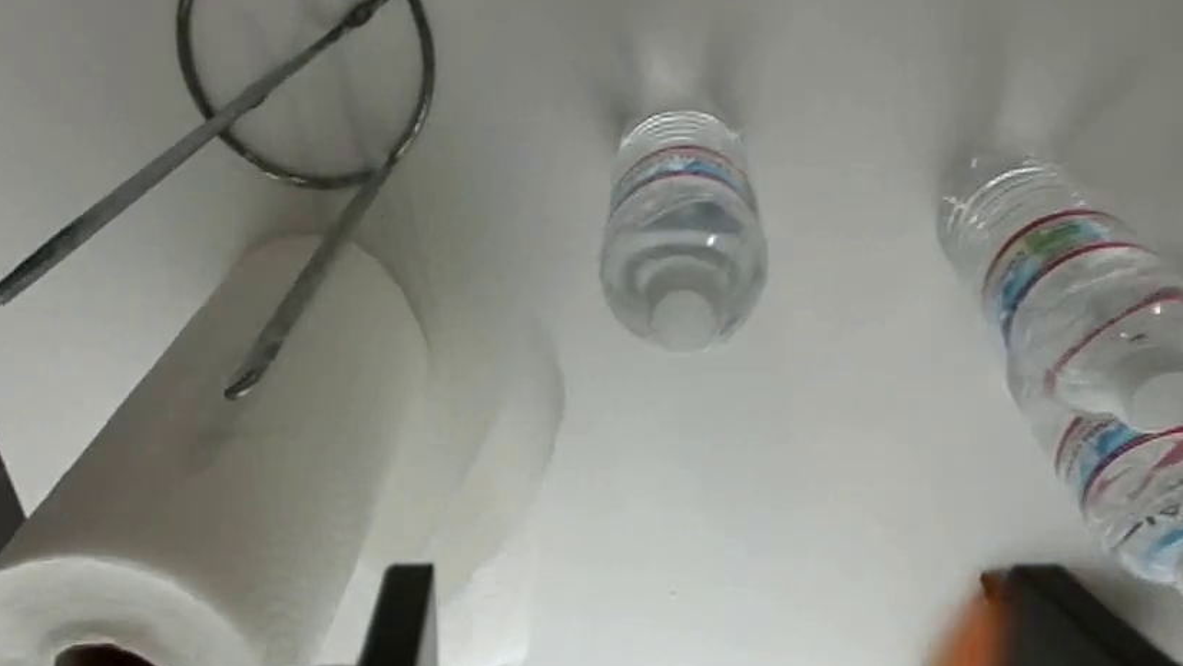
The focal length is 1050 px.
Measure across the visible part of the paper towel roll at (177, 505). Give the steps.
Real size ≈ 11.3 cm
Edge pixels: (96, 436), (326, 631)
Size in pixels = sqrt((326 - 96)^2 + (631 - 436)^2) = 302 px
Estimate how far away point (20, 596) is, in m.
0.34
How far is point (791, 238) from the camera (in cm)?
53.9
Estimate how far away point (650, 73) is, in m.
0.50
